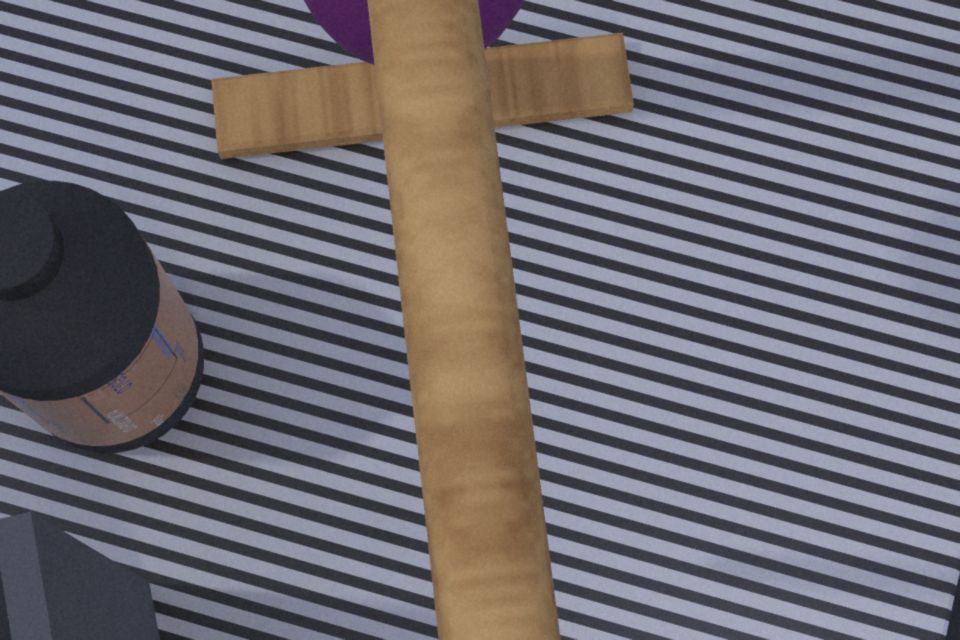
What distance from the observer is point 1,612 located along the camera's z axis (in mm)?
559

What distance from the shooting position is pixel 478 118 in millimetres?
328

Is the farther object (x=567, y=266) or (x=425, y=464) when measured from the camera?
(x=567, y=266)

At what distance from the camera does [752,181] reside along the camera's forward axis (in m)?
0.675

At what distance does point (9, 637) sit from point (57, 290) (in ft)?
0.506

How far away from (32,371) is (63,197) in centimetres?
5.5

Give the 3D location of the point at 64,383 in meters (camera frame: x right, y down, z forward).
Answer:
(-0.129, 0.020, 0.546)

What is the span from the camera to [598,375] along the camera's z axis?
656 mm

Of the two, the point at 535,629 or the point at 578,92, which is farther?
the point at 578,92

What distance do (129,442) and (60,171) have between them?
0.115 m

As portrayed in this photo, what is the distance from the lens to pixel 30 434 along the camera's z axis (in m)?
0.652

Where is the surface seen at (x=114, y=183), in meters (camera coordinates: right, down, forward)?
(-0.141, -0.053, 0.677)

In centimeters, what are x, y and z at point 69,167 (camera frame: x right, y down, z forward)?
(-15.9, -5.9, 67.8)

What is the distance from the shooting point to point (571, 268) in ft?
2.188

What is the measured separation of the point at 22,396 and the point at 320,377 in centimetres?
13.1

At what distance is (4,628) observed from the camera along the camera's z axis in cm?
59.3

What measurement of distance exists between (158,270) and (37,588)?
0.453 ft

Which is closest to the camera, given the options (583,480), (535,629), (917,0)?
(535,629)

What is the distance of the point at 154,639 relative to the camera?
0.621 m

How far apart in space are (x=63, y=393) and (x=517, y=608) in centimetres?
28.8

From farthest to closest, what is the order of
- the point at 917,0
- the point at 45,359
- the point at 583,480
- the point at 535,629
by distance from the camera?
the point at 917,0
the point at 583,480
the point at 45,359
the point at 535,629

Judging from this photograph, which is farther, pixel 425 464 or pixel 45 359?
pixel 45 359

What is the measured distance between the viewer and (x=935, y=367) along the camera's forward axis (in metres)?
0.656
